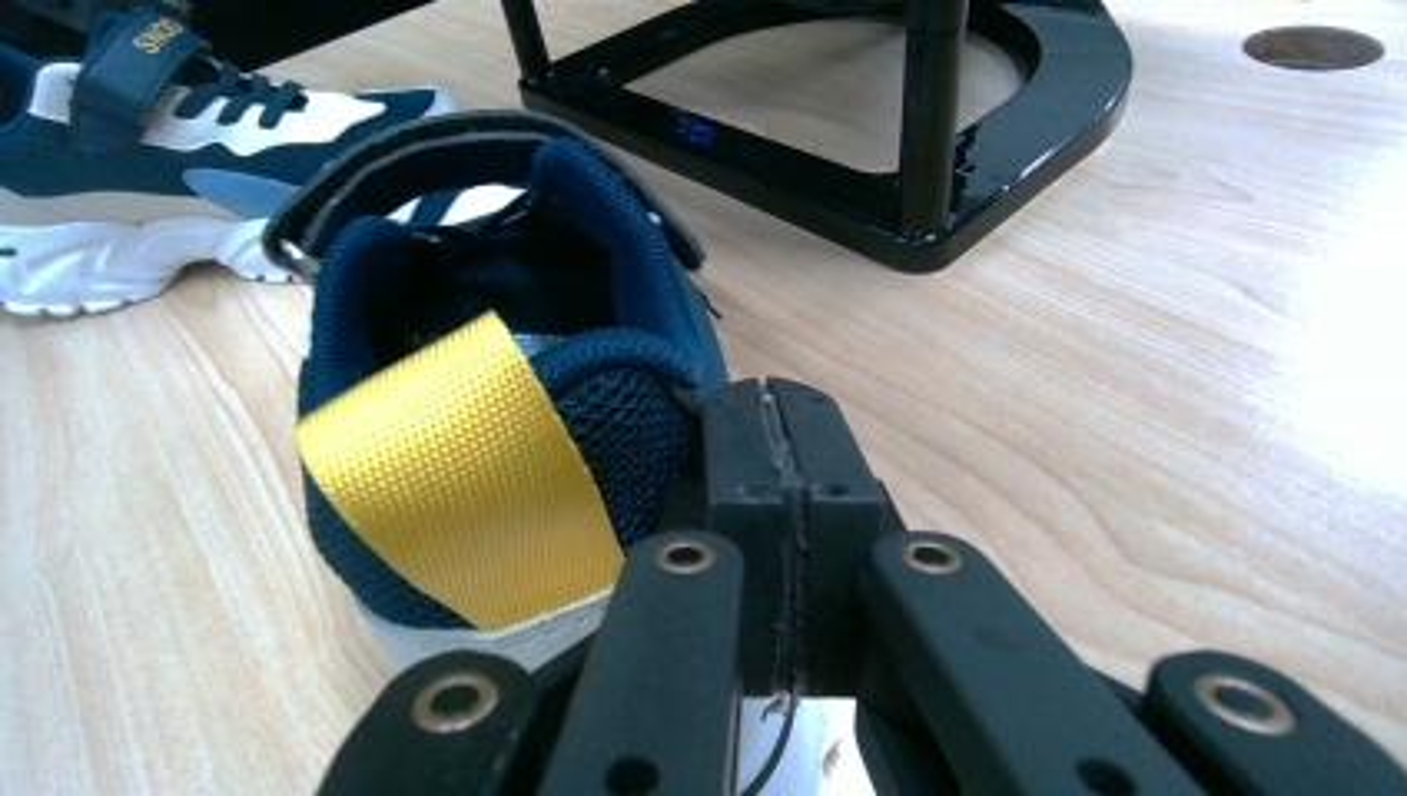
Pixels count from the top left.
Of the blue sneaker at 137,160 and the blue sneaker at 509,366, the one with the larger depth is the blue sneaker at 137,160.
